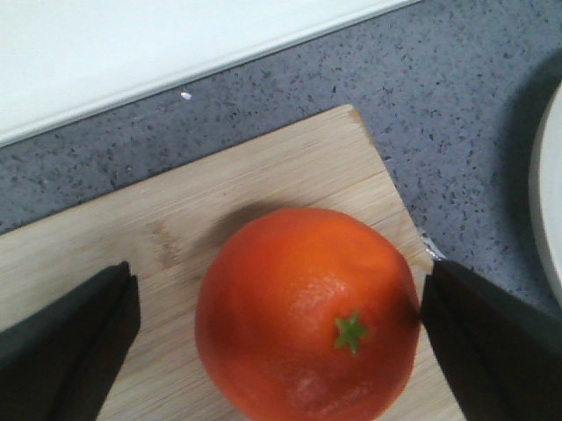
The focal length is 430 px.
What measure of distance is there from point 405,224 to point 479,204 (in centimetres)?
5.2

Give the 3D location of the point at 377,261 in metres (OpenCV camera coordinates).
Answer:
(0.027, 0.020, 0.123)

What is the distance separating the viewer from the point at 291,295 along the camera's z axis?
0.116 m

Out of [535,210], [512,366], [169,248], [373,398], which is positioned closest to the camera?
[512,366]

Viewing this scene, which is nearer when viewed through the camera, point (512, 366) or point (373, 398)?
point (512, 366)

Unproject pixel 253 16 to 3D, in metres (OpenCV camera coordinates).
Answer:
(-0.013, -0.083, 0.204)

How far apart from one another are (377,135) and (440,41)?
0.215 ft

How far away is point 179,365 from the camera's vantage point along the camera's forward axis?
15.7 cm

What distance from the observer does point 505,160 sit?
0.218m

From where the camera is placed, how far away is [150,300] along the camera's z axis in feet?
0.524

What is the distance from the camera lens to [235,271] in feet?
0.414

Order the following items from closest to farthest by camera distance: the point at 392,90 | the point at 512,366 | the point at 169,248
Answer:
the point at 512,366 < the point at 169,248 < the point at 392,90

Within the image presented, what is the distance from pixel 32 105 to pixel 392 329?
159 mm

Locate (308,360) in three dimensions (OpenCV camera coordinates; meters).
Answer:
(0.007, 0.043, 0.110)

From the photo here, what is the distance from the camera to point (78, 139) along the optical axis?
0.588ft

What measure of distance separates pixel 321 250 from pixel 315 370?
1.23 inches

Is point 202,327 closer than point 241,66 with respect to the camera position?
Yes

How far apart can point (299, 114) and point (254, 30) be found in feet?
0.146

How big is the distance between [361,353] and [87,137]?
0.138 m

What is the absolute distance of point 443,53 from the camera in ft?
0.737

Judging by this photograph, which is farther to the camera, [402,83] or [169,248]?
[402,83]

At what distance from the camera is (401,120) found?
8.34 inches

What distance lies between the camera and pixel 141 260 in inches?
6.36
